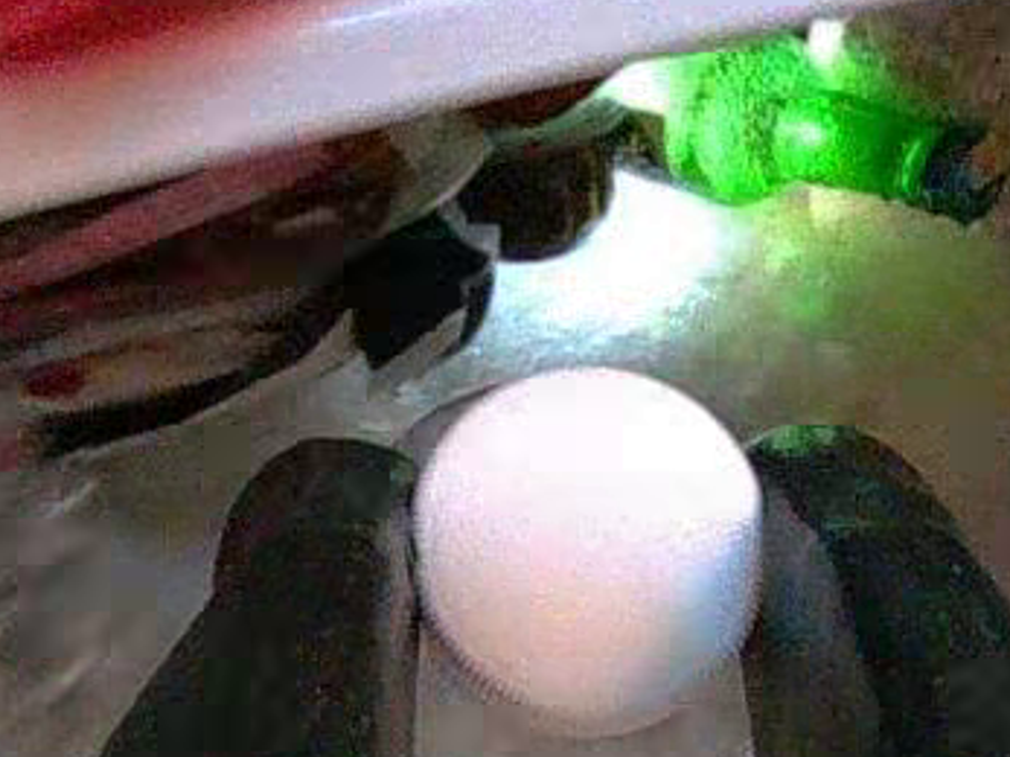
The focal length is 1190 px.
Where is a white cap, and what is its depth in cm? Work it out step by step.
Position in the image: (589, 505)
Edges: (586, 371), (586, 732)
Size in the image = 732 - 371 = 361 px
True size: about 2.8 cm
Distance = focal length * true size / size in the image = 1190 * 2.8 / 361 = 9.2 cm
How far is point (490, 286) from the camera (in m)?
0.349
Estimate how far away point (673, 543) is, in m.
0.090
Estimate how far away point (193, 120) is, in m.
0.084
